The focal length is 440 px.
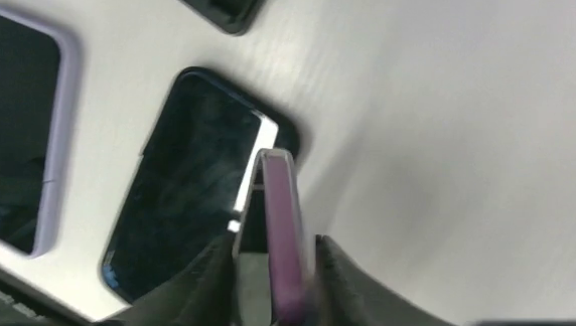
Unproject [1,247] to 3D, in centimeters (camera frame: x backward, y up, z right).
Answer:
(-30.1, -6.0, -20.5)

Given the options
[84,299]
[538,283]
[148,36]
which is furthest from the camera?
[84,299]

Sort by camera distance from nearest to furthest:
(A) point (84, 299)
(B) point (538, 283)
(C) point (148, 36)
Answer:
1. (B) point (538, 283)
2. (C) point (148, 36)
3. (A) point (84, 299)

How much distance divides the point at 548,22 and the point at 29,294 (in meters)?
0.350

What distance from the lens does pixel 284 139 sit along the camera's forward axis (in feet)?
0.696

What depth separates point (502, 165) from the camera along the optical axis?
0.192m

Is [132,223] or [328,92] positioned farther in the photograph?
[132,223]

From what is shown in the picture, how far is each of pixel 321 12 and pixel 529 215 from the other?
13.1 cm

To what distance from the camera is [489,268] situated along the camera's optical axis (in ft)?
0.658

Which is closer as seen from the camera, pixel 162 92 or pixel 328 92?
pixel 328 92

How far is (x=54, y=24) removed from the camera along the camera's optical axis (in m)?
0.254

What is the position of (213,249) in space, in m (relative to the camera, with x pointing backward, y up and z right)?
(-0.122, -0.025, -0.021)

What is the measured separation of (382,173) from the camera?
8.23 inches

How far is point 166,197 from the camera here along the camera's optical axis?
24.0 cm

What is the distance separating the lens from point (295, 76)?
21.5 cm

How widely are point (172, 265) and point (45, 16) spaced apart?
6.39 inches

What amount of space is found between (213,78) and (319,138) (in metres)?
0.061

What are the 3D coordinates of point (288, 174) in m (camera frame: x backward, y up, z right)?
(-0.135, -0.004, 0.000)

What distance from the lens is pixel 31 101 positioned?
0.258m

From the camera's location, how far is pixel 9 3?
0.859 ft

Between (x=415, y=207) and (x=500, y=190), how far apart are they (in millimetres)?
38

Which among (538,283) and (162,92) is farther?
(162,92)

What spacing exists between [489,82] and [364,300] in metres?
0.139
